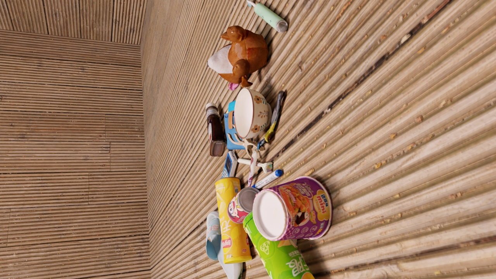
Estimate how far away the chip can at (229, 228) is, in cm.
92.2
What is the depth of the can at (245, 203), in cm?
85.3
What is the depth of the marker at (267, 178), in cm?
80.5
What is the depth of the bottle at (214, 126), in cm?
106.9
